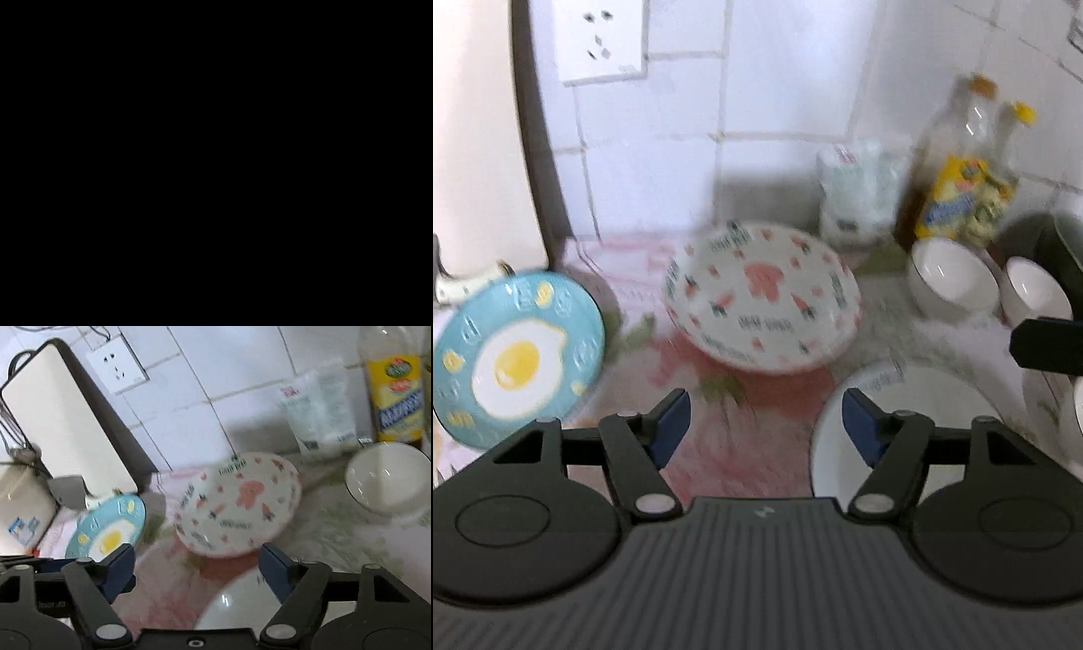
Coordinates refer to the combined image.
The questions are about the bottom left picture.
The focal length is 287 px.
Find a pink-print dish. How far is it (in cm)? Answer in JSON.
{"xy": [239, 506], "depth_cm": 44.4}
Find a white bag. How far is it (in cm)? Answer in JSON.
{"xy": [323, 414], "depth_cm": 37.4}
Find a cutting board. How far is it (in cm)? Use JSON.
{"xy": [65, 416], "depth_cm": 53.4}
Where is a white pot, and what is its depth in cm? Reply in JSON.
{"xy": [4, 510], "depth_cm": 58.8}
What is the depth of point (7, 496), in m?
0.596
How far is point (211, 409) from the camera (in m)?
0.478
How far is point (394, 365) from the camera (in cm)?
26.3
